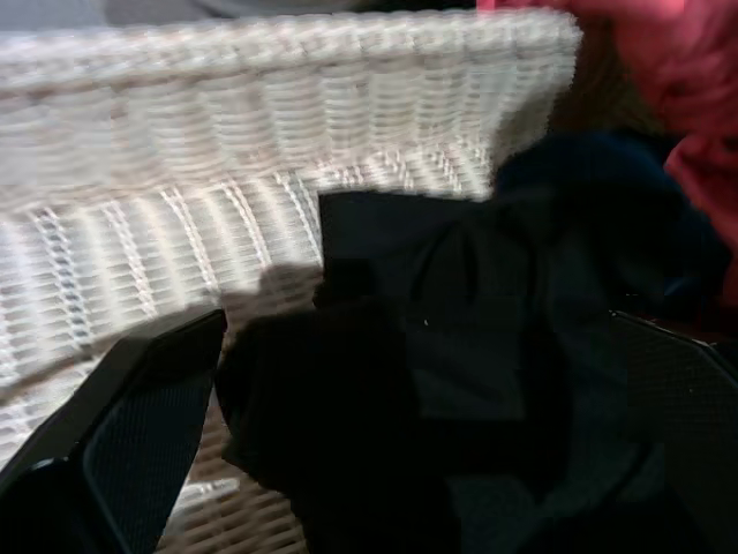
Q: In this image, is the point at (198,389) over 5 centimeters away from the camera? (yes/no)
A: yes
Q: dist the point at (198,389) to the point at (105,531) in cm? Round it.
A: 3 centimeters
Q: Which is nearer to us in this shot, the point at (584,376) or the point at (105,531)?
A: the point at (105,531)
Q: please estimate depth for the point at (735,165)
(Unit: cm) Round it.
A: 19 centimeters
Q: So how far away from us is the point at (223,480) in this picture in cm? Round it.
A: 17 centimeters
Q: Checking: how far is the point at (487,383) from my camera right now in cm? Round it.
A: 15 centimeters
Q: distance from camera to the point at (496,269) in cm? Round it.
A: 17 centimeters
